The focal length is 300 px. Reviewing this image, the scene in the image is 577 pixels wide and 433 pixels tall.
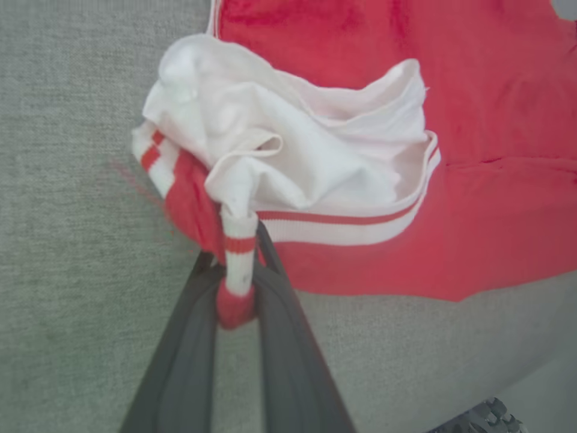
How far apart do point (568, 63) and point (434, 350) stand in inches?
10.70

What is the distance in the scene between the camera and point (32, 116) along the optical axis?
0.322 feet

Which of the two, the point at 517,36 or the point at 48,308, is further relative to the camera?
the point at 517,36

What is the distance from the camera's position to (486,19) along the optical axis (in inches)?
9.10

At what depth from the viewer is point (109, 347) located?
0.106m

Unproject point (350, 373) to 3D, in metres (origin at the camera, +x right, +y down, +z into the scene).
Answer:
(0.032, 0.081, 0.162)

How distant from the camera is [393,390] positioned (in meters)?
0.178

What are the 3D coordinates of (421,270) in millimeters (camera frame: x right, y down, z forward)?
(76, 31, 184)

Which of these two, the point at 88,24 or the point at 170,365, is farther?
the point at 88,24

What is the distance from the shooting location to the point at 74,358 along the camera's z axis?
101 millimetres

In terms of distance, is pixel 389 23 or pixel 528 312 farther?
pixel 528 312

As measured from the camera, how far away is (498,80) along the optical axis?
0.225 meters

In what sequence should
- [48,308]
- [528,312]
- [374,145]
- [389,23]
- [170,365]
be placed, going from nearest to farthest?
1. [170,365]
2. [48,308]
3. [374,145]
4. [389,23]
5. [528,312]

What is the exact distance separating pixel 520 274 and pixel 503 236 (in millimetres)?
39

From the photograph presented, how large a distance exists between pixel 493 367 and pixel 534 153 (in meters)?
0.159

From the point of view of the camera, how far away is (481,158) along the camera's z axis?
0.208 m

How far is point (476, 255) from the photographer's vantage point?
20.8cm

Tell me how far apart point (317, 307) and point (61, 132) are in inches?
5.40

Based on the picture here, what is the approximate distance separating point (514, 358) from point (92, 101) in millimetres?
320

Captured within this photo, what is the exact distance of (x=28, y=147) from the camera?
97 millimetres

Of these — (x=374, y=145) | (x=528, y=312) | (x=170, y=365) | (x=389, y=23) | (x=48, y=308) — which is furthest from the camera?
(x=528, y=312)

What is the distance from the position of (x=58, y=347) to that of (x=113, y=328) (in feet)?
0.064

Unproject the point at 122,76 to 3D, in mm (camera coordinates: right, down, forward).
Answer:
(-70, -60, 114)
